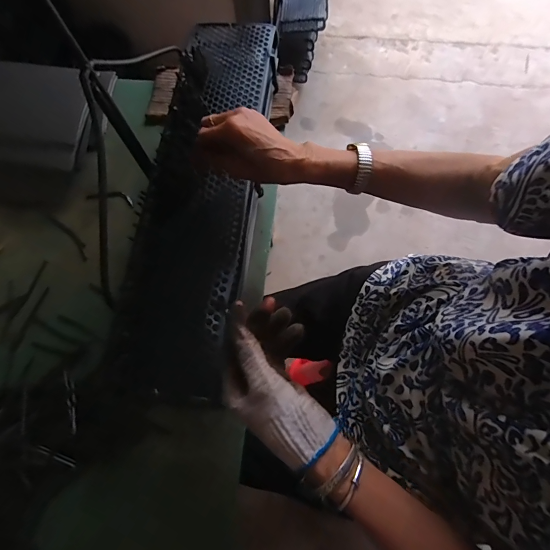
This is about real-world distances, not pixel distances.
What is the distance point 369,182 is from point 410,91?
128.6 centimetres

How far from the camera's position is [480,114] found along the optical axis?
129.6cm

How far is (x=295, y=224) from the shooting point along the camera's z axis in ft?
3.725

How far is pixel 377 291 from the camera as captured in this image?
1.611ft

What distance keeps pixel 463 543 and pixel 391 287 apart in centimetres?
29.0

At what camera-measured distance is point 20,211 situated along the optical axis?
0.553m

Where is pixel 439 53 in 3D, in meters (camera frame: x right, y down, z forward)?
(0.729, -0.985, 1.462)

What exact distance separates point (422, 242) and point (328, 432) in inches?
38.65

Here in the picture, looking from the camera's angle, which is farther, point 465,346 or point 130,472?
point 130,472

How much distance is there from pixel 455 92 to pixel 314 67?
603 mm

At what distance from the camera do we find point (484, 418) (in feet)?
0.806

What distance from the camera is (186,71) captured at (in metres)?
0.491

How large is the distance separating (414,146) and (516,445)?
134.1 cm

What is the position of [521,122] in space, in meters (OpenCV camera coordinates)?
(0.955, -0.588, 1.273)

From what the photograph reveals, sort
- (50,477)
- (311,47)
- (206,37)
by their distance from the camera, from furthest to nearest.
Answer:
1. (311,47)
2. (206,37)
3. (50,477)

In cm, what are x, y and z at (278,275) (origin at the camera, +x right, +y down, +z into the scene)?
(1.1, 0.3, 114.2)

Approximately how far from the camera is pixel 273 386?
0.274 metres

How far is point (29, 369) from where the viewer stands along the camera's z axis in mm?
461

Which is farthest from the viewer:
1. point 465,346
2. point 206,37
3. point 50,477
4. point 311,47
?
point 311,47

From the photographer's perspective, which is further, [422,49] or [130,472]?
[422,49]

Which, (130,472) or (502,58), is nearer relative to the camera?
(130,472)

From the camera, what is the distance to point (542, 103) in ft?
4.305

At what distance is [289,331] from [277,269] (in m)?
0.812
